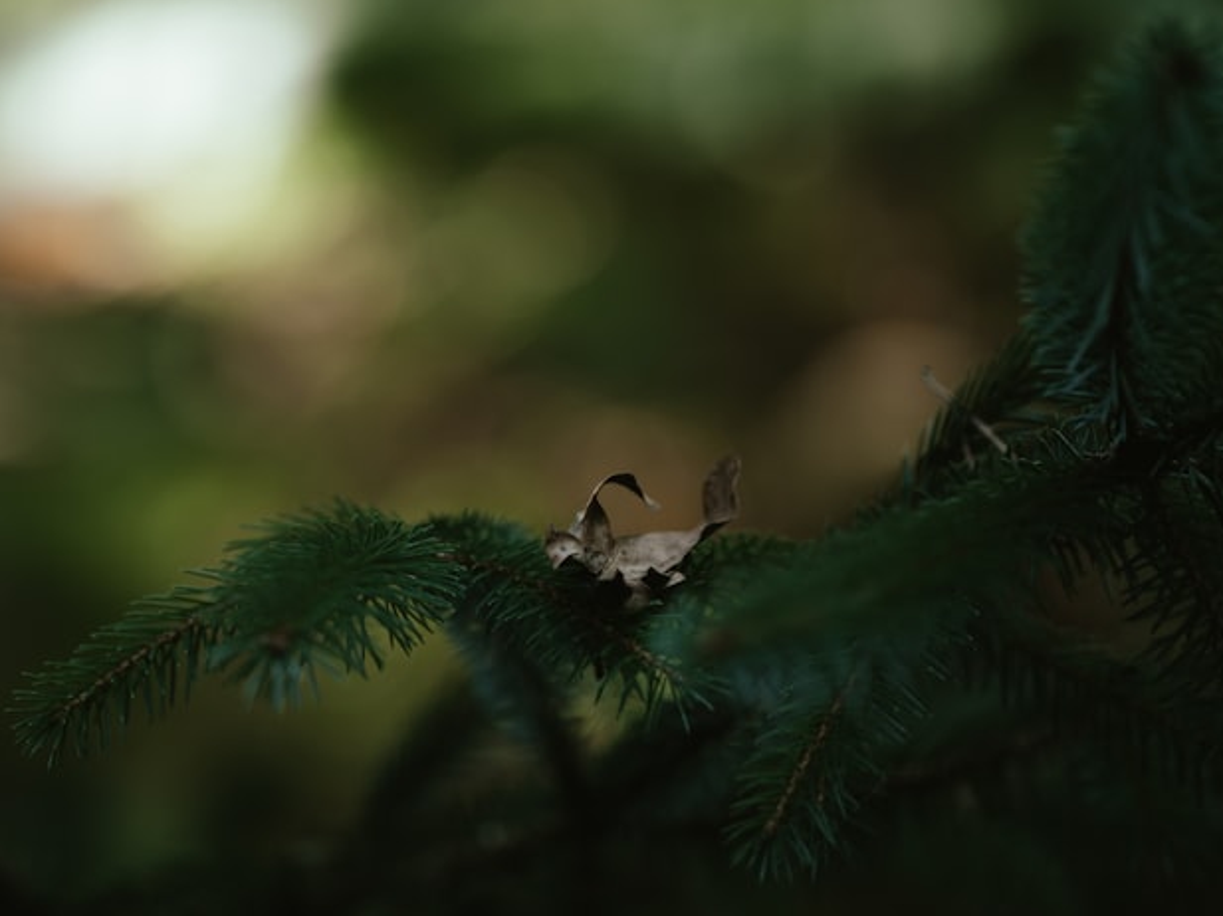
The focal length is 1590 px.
By my estimate, the brown leaf fragment is 14 in from the camera.
distance from pixel x=6, y=909 to the brown leaf fragment located at x=643, y=548 is roughly 10 in
Between pixel x=6, y=909 and pixel x=411, y=579, the nearer to the camera turns out to be pixel x=411, y=579.
